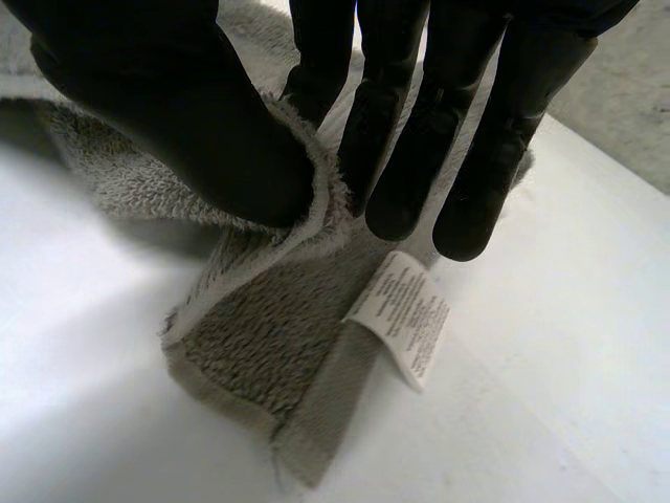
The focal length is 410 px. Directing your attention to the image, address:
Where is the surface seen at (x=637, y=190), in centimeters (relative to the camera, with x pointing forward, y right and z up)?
(52.3, 39.2, 7.4)

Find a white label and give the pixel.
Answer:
[403, 314]

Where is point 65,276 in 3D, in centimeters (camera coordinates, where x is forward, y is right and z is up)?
(13.2, -8.6, -0.9)

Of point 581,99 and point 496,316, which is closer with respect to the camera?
point 496,316

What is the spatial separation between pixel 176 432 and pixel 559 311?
0.21m

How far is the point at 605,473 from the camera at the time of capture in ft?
0.54

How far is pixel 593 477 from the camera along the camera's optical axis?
0.16 m

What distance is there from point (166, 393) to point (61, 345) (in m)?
0.03

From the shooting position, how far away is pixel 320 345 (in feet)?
0.49

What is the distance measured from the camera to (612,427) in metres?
0.18

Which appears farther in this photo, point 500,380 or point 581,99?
point 581,99

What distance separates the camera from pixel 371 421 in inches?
5.46

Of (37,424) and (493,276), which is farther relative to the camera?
(493,276)

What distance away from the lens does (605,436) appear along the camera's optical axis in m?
0.18

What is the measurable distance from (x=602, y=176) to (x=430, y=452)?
50.4 cm

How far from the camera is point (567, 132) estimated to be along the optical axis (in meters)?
0.58

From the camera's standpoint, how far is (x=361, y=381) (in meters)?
0.15

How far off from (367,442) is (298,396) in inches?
1.05
